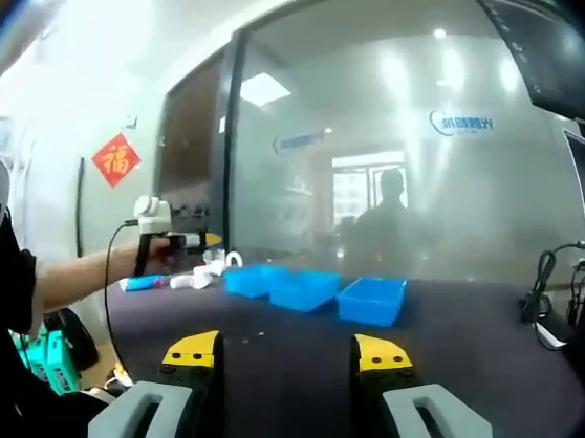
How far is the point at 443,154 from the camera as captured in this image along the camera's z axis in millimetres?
569

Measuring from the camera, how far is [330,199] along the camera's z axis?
800mm

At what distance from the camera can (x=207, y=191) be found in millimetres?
1278

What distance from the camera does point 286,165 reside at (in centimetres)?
90.7

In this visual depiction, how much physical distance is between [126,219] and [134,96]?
3.586 ft

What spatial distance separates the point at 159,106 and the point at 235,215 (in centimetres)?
145.9

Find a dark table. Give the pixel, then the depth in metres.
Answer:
(449, 341), 0.245 metres

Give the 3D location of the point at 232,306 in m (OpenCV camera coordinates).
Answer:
(-0.139, 0.200, 0.469)

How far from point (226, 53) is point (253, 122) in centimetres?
67.4

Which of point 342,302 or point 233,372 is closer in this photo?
point 233,372

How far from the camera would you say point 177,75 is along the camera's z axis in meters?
1.51

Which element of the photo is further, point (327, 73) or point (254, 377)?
point (327, 73)

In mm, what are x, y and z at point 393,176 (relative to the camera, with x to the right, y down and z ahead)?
(332, -143, 670)

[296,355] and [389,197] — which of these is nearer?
[296,355]

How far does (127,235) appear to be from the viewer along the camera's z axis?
1.41 metres

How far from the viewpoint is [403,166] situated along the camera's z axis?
65.1cm

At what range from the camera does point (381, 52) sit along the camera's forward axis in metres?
0.65

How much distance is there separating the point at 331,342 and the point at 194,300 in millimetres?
363
